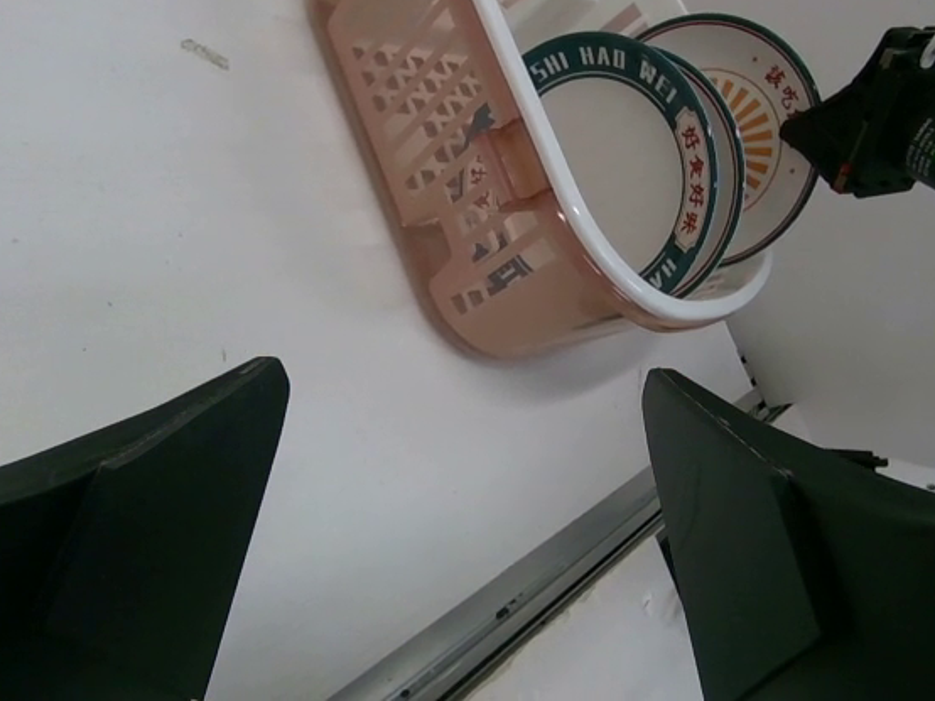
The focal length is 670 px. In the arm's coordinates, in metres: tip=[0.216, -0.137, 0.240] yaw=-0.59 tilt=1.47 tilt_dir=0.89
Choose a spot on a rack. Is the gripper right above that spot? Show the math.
Rack: at (404, 76)
Going straight down, the gripper lands at: (134, 538)
Offset right in the picture: about 0.065 m
Offset up in the picture: about 0.291 m
Picture right, in the arm's axes = (cos(yaw), sin(yaw)) = (cos(-0.59), sin(-0.59)) = (0.831, -0.556)
Picture up, in the arm's axes = (-sin(yaw), cos(yaw)) = (0.556, 0.831)
Move = offset right * picture right + offset up * picture up = 0.065 * (0.831, -0.556) + 0.291 * (0.556, 0.831) = (0.216, 0.206) m
Goal = tip + move = (0.216, -0.137) + (0.216, 0.206) = (0.432, 0.069) m
Length of the move = sqrt(0.216^2 + 0.206^2) = 0.298 m
Lined up (within 0.02 m)? 0.298 >= 0.02, so no
